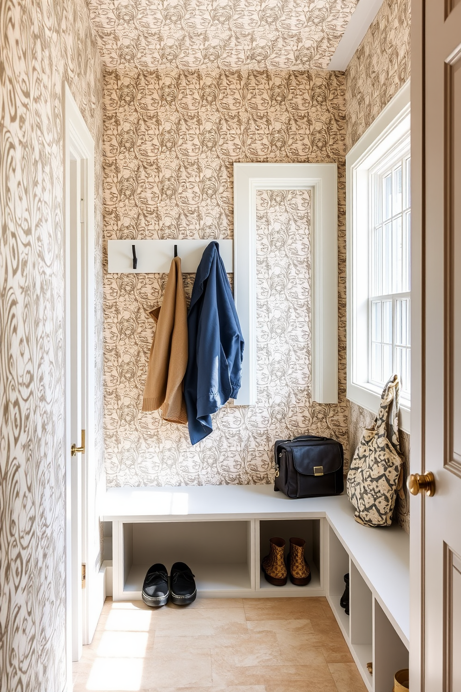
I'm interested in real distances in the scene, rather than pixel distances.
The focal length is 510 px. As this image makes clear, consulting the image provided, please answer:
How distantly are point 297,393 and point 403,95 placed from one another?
156cm

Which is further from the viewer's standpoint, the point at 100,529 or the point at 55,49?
the point at 100,529

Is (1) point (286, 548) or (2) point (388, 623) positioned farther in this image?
(1) point (286, 548)

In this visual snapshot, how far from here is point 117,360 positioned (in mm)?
2764

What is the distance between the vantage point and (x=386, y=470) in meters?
2.07

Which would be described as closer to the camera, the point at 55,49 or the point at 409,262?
the point at 55,49

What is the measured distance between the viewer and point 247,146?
2775 mm

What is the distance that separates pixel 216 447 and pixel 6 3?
2174 mm

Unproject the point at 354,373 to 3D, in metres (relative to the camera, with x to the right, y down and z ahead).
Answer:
(0.65, 0.15, 2.67)

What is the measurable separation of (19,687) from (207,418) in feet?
4.95

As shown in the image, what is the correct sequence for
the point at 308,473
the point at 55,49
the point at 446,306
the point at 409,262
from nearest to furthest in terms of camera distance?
the point at 446,306 → the point at 55,49 → the point at 409,262 → the point at 308,473

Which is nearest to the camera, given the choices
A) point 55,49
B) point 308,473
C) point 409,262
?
point 55,49

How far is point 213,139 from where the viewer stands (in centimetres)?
276

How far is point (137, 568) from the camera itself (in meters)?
2.71

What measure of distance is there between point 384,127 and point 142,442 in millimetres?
1945

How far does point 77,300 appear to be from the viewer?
206 centimetres

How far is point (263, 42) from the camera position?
2.46 metres

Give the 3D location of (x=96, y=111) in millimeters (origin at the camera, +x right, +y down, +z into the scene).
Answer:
(-656, -1148, 2488)

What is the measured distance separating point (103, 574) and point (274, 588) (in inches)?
33.1

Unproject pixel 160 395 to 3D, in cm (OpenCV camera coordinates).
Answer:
(-36, 25, 263)

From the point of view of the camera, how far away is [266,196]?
9.23 feet

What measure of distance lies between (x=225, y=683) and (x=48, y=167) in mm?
1886

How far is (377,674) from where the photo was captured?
5.70ft
